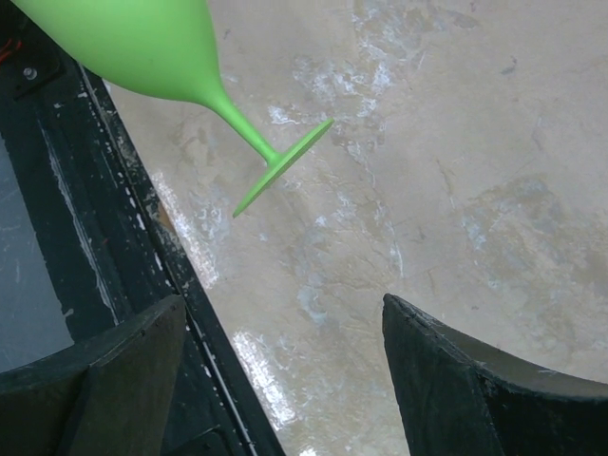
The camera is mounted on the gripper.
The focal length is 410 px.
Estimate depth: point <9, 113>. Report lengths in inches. 17.8 in
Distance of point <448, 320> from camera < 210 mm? No
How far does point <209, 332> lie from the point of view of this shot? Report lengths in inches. 14.4 in
